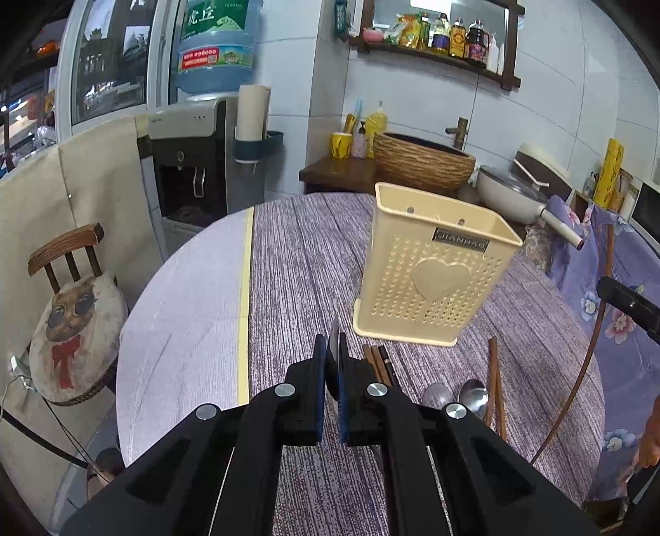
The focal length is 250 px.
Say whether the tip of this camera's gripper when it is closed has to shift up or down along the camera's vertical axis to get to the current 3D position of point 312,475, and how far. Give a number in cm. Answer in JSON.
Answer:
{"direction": "down", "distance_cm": 12.7}

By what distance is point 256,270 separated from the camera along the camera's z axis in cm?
35.0

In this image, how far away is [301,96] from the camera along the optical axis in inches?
26.62

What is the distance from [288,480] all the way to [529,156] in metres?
1.177

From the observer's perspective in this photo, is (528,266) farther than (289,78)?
No

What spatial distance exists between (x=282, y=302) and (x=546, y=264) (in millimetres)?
861

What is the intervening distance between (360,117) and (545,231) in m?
0.906

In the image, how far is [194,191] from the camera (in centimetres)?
69.3

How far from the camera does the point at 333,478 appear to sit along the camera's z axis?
158mm

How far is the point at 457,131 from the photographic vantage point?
821 mm

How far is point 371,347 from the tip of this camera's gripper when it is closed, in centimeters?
14.5

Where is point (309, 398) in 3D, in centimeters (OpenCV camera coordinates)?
(-0.7, 4.0, 7.7)

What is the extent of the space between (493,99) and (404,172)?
67.2 centimetres

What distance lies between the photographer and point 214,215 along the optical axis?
736mm

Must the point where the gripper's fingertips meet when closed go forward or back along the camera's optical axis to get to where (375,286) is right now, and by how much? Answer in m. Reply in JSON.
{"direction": "forward", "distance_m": 0.105}

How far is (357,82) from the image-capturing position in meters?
0.898

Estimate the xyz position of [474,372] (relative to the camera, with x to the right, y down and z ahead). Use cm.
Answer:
(16.8, 11.2, 24.8)

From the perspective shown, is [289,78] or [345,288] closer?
[345,288]

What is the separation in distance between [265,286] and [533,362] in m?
0.395

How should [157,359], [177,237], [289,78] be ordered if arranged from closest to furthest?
[157,359] < [289,78] < [177,237]

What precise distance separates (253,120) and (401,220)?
1.971 ft

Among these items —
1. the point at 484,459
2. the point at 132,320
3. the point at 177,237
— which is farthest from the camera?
the point at 177,237

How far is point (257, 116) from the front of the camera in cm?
56.4

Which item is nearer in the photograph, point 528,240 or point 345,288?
point 345,288

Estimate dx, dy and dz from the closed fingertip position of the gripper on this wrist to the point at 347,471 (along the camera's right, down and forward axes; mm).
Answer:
(14, 126, 33)

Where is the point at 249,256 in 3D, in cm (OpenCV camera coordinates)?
(-12.5, -3.1, 37.4)

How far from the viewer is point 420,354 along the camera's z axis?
266 mm
